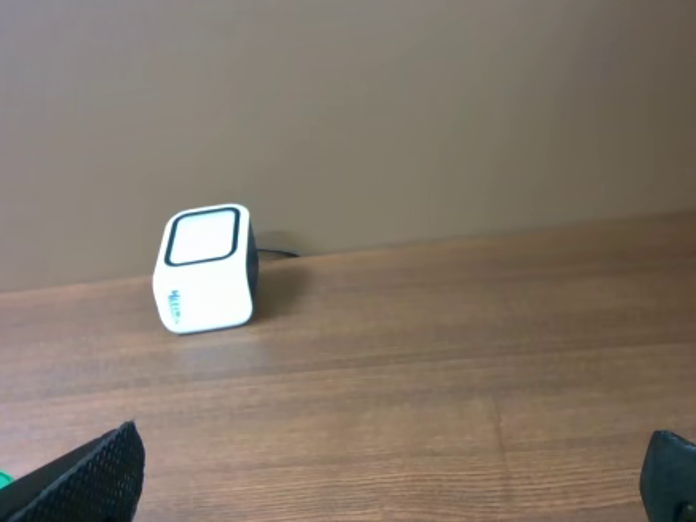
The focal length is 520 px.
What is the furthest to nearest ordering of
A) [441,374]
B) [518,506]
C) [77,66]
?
[77,66] > [441,374] > [518,506]

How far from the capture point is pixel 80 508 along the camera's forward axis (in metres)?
0.08

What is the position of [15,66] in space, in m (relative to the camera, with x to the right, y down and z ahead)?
(-0.345, -0.203, 0.568)

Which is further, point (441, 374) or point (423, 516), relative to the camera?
point (441, 374)

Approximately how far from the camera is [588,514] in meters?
0.27

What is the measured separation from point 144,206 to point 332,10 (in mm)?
311

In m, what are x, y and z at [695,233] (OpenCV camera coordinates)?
(0.383, -0.030, 0.537)

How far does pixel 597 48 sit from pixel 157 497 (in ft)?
1.86

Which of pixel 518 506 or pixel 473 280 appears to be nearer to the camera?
pixel 518 506

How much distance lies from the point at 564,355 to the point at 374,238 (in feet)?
0.96

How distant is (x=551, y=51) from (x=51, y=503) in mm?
579

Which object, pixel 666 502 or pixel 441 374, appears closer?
pixel 666 502

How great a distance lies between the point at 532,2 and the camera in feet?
1.67

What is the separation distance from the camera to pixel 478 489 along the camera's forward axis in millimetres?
297

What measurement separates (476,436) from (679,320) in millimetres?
215

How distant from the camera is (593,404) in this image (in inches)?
13.43

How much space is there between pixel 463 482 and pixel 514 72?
0.42 meters

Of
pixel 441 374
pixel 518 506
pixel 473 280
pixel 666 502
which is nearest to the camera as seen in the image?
pixel 666 502

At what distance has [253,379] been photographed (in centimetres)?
43.5

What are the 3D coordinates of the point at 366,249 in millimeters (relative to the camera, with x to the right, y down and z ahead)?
(24, -14, 640)

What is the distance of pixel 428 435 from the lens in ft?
1.13

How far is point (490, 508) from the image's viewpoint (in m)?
0.28

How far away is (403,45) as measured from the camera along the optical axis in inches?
21.05
